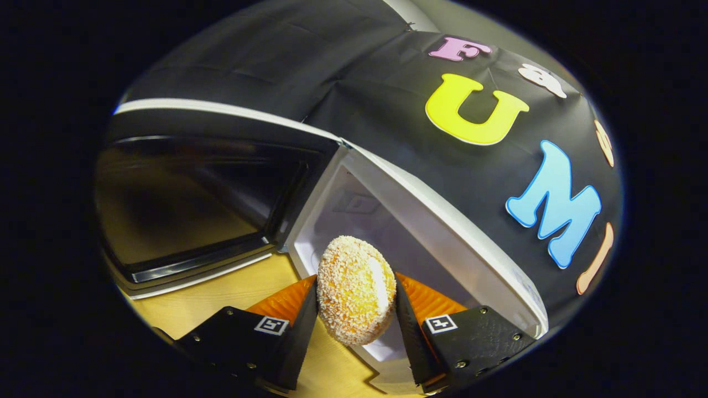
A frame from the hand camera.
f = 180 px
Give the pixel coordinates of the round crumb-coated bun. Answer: x=357, y=287
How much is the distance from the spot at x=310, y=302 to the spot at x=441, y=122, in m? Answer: 0.652
